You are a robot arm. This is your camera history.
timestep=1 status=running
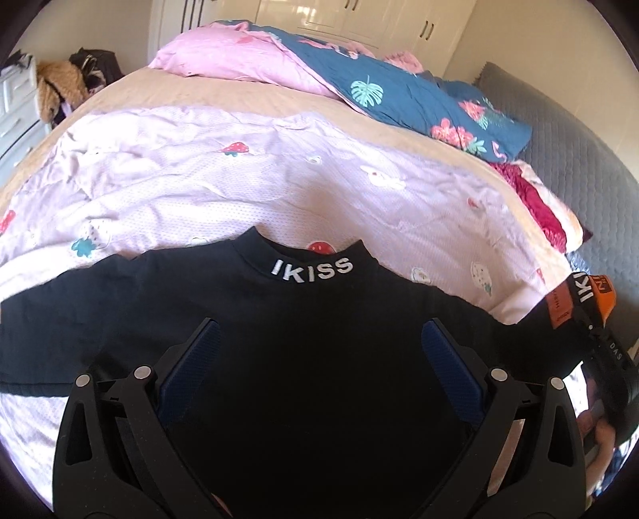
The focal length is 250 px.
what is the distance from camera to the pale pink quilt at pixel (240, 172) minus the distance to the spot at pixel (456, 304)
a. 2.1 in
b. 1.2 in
a. 2.1 in
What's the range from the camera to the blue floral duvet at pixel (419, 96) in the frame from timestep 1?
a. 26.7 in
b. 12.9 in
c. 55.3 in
a. 26.7 in
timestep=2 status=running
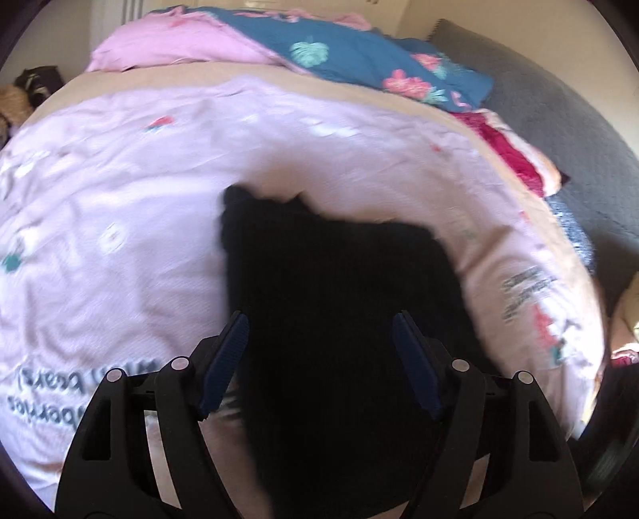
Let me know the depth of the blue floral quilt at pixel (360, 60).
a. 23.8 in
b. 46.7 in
a. 23.8 in
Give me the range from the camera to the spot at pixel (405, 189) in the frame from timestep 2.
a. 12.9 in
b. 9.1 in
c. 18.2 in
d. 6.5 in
a. 12.9 in
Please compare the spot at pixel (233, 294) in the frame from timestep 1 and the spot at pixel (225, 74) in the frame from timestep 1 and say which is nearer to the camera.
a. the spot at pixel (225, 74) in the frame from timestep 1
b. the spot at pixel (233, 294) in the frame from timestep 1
b. the spot at pixel (233, 294) in the frame from timestep 1
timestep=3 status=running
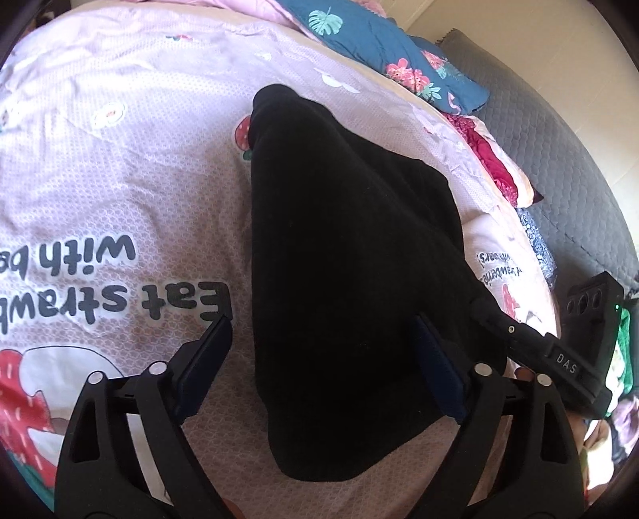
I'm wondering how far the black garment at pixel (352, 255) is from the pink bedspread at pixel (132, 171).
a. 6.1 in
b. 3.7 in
a. 6.1 in
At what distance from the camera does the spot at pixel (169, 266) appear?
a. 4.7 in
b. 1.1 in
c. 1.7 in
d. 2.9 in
a. 4.7 in
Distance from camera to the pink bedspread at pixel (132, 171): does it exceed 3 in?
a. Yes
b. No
a. Yes
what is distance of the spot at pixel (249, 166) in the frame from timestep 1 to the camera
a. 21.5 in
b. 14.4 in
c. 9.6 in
b. 14.4 in
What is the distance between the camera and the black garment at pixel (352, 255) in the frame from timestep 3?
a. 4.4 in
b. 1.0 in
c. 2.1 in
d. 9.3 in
a. 4.4 in
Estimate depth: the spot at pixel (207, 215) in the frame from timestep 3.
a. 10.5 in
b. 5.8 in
b. 5.8 in
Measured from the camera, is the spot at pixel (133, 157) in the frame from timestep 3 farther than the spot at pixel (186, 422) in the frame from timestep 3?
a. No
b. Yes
b. Yes
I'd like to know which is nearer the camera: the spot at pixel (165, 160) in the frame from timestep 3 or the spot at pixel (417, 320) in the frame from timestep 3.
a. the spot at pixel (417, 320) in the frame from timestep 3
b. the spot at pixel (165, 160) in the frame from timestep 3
a. the spot at pixel (417, 320) in the frame from timestep 3
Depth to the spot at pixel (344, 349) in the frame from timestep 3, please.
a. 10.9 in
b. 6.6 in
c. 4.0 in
c. 4.0 in
